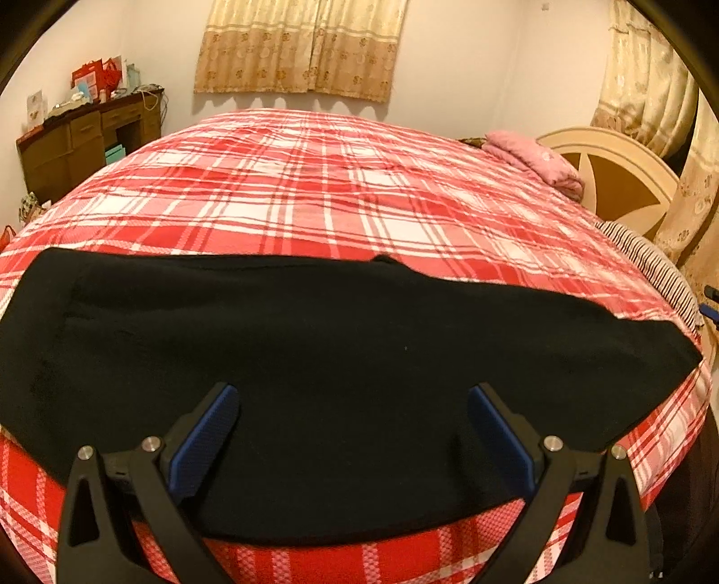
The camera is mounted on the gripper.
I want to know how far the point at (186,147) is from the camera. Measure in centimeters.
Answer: Roughly 34 cm from the viewpoint.
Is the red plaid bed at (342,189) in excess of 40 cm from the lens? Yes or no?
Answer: no
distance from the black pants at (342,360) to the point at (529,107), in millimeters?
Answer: I get 2372 mm.
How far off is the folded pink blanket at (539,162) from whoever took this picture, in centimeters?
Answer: Approximately 97 cm.
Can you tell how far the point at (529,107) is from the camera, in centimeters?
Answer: That's 133 cm.
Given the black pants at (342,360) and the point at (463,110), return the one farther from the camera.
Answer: I think the point at (463,110).
